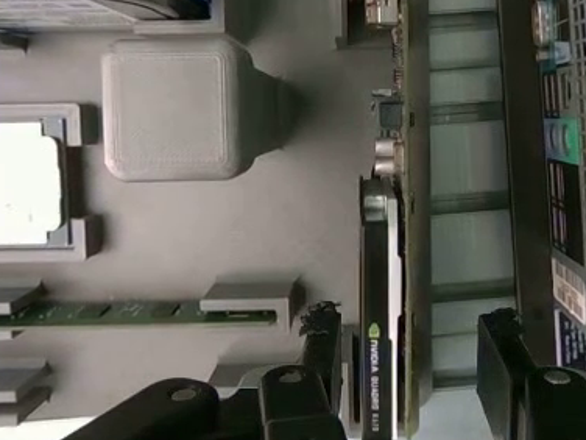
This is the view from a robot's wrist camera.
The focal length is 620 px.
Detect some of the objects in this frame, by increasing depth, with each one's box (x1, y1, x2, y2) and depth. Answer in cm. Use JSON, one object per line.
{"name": "gray plastic block", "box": [103, 37, 282, 181], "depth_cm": 12.3}
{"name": "gray plastic block", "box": [199, 282, 304, 331], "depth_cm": 24.4}

